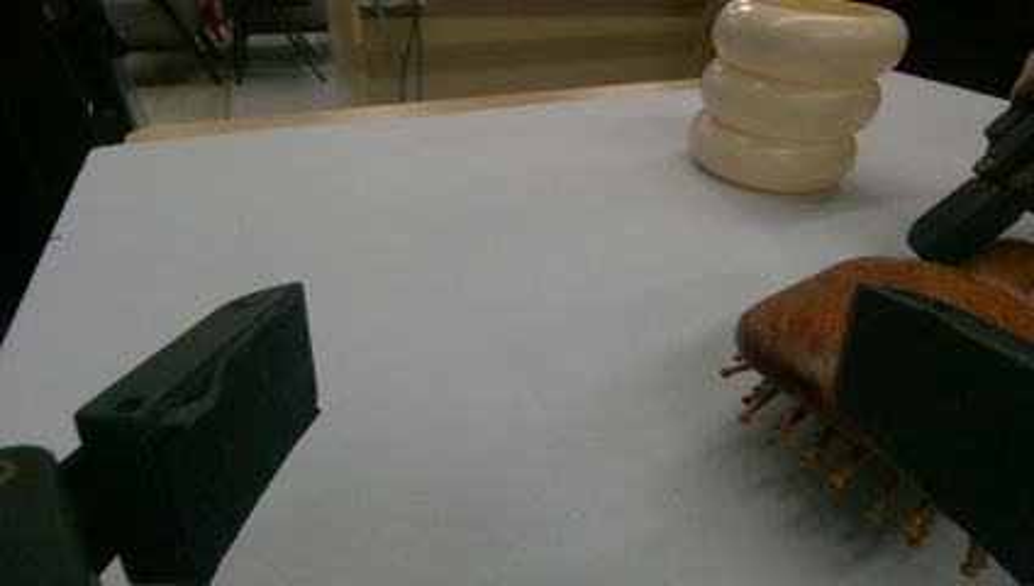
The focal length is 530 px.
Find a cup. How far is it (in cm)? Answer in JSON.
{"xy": [798, 98], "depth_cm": 29.1}
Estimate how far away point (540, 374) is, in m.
0.191
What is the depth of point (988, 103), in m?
0.513
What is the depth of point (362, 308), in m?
0.217
